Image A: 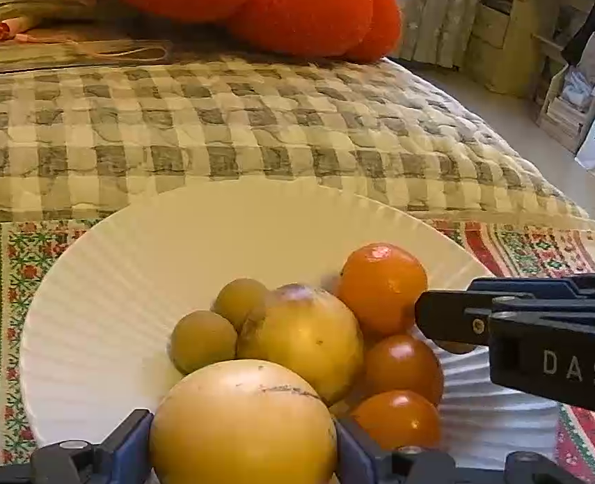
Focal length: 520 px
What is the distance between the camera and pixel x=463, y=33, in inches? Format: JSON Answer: {"answer_in": 84.6}
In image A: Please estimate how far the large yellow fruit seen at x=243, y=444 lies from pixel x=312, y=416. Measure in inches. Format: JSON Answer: {"answer_in": 0.8}
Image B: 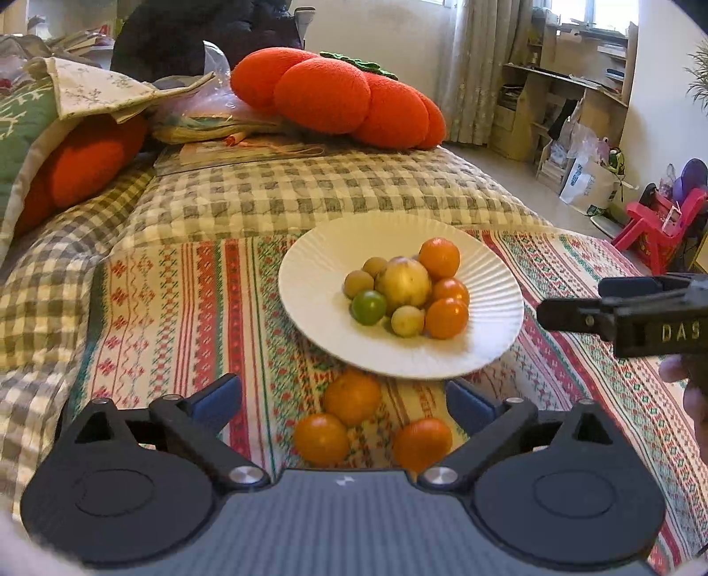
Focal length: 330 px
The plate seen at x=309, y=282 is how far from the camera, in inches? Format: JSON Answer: {"answer_in": 11.2}
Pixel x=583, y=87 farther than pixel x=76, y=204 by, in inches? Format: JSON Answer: {"answer_in": 34.1}
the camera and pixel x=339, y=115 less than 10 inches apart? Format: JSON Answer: {"answer": false}
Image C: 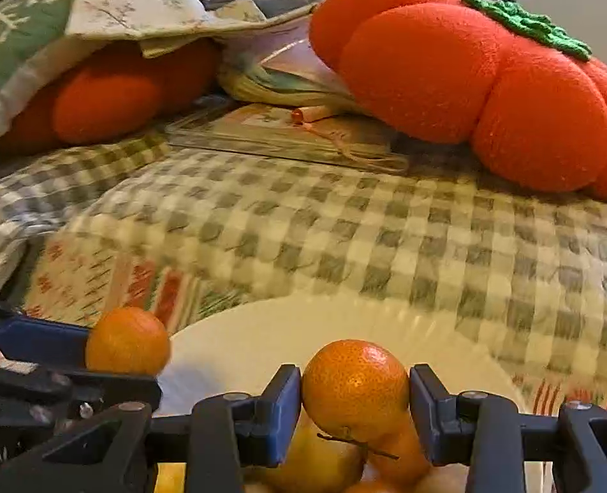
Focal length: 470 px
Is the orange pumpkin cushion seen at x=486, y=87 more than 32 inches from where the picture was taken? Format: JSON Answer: {"answer": false}
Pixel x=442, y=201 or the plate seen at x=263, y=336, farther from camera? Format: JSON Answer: {"answer": "pixel x=442, y=201"}
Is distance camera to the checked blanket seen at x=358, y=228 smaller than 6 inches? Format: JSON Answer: {"answer": false}
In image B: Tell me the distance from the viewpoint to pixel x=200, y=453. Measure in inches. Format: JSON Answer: {"answer_in": 2.6}
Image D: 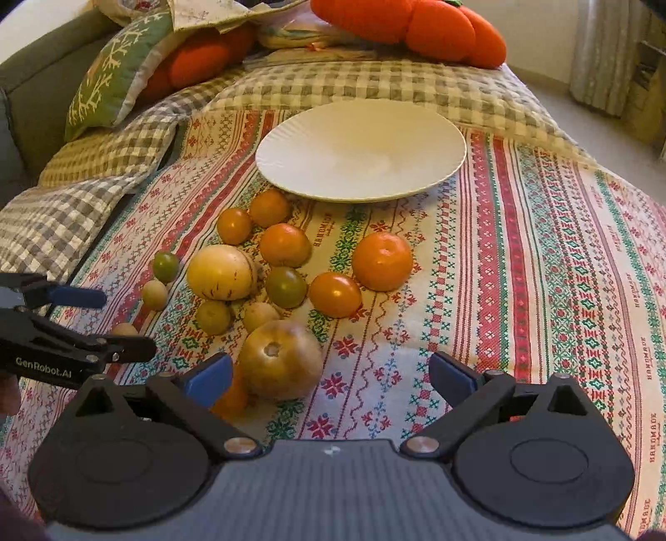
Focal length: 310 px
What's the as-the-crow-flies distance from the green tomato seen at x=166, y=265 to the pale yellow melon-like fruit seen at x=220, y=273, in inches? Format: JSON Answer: {"answer_in": 3.5}
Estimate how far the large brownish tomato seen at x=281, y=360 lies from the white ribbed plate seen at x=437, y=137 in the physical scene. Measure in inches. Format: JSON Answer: {"answer_in": 10.9}
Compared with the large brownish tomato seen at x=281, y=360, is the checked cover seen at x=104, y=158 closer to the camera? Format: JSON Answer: {"answer": false}
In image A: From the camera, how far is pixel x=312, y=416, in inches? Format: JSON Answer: {"answer_in": 5.0}
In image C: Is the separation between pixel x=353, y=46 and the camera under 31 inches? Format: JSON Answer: {"answer": true}
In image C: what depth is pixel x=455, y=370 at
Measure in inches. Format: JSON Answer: {"answer_in": 9.5}
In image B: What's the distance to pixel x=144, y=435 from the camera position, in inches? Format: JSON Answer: {"answer_in": 3.0}
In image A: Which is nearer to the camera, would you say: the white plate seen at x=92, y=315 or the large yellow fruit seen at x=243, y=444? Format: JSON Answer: {"answer": "large yellow fruit"}
